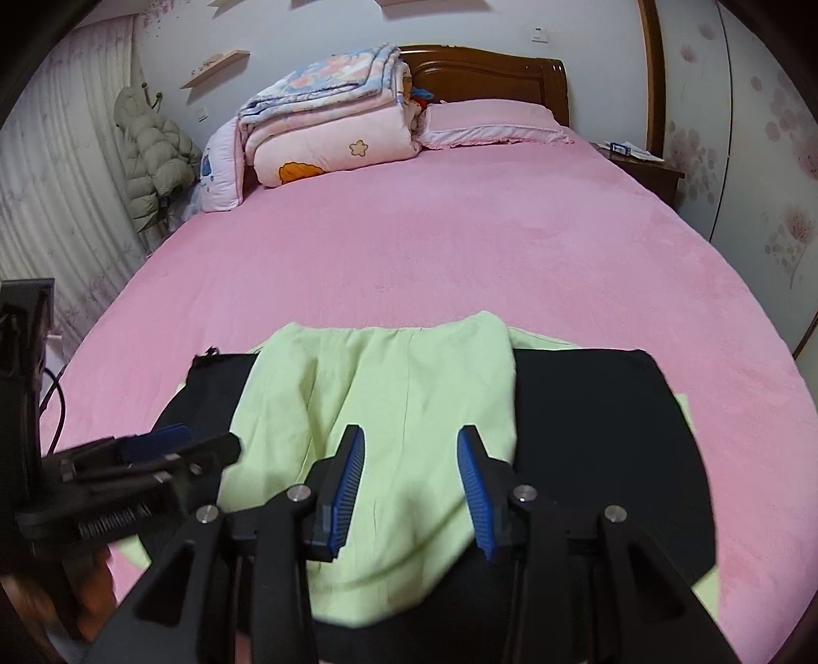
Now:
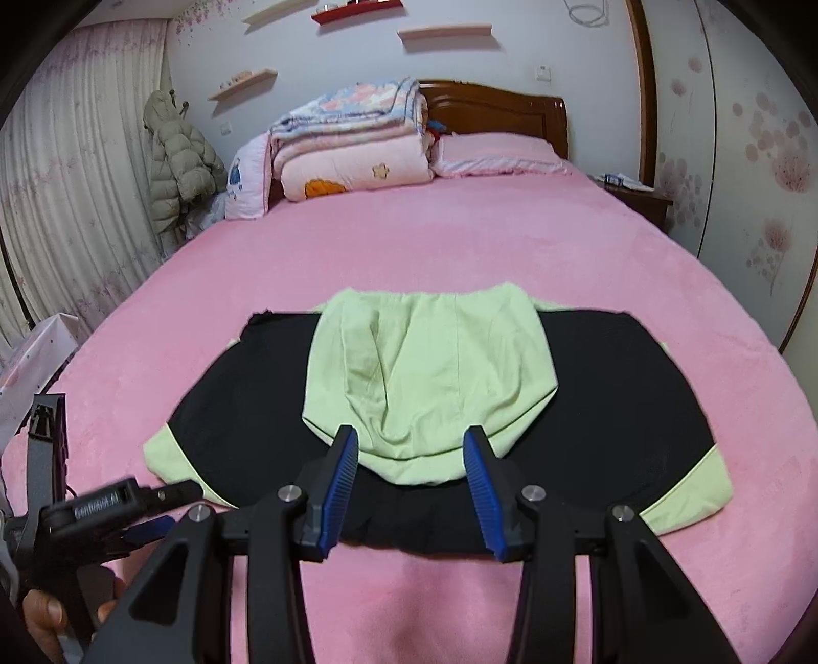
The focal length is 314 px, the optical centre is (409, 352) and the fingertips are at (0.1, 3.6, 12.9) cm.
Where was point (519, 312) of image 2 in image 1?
[490, 351]
